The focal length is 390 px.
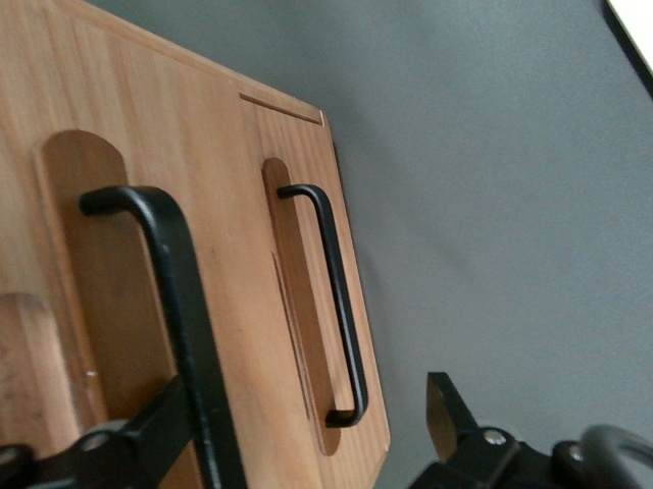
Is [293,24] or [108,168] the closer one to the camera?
[108,168]

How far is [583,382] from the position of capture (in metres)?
0.33

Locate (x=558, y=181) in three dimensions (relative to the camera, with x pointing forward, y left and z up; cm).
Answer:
(31.7, -18.5, 5.2)

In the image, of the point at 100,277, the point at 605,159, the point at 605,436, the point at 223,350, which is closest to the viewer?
the point at 605,436

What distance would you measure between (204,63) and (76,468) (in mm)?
188

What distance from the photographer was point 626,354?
0.32m

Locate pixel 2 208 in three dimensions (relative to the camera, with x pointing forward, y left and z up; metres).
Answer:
(0.106, 0.090, 0.010)

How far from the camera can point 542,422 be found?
0.35 m

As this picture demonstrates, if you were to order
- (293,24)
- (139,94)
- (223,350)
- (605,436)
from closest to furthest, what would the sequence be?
(605,436) → (139,94) → (223,350) → (293,24)

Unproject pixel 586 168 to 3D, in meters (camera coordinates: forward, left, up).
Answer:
(0.309, -0.202, 0.061)

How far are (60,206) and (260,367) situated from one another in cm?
12.4

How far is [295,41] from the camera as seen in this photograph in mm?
385

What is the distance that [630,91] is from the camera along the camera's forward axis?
29.2cm

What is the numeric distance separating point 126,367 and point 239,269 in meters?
0.08

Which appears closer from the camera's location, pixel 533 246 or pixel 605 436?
pixel 605 436

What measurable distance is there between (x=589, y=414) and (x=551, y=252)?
0.14 metres

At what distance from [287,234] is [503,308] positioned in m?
0.21

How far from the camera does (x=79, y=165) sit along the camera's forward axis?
126 millimetres

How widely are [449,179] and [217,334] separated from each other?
25.2 cm

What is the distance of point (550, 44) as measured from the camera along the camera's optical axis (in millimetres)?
307

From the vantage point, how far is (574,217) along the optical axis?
0.32 meters

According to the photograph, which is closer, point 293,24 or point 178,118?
point 178,118

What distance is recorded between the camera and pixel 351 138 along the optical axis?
1.237 ft
